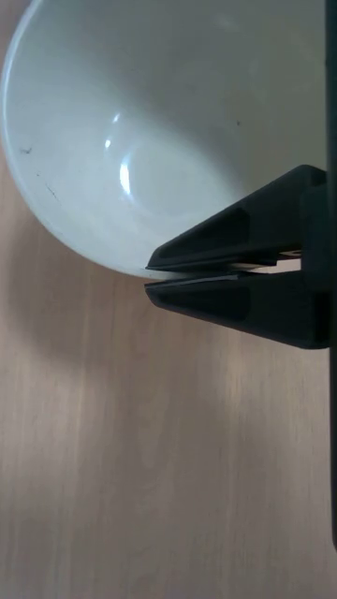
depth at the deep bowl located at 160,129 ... 17cm.
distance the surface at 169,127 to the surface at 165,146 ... 1cm.
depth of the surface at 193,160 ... 17cm.
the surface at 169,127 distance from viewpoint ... 17cm.
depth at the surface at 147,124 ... 17cm.
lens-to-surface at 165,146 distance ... 17cm.
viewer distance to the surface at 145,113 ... 17cm.
